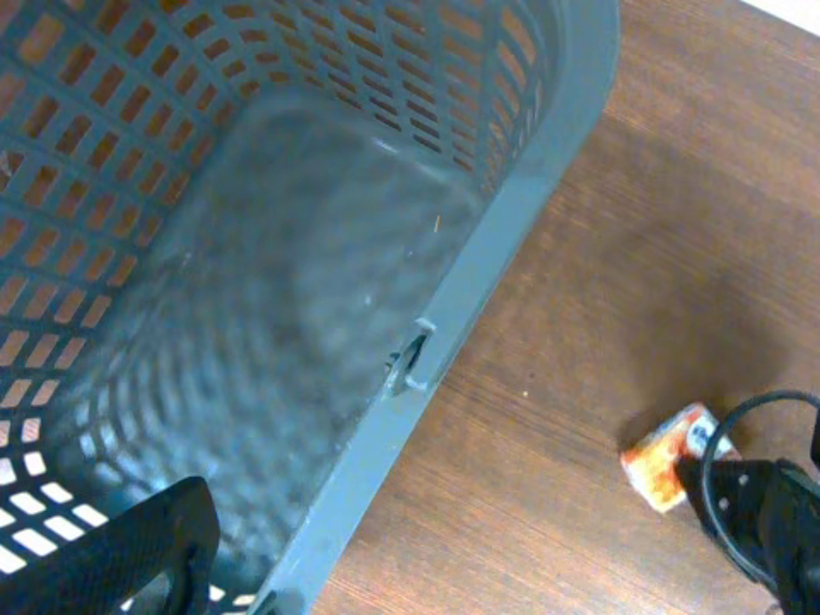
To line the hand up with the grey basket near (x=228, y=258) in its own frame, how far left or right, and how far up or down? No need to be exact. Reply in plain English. Move 21 centimeters left and 9 centimeters down.
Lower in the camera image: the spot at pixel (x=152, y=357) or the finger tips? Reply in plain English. The finger tips are lower in the camera image.
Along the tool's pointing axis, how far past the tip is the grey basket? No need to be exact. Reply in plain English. 35 centimeters along the approach axis.
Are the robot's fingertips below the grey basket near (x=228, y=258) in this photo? Yes.
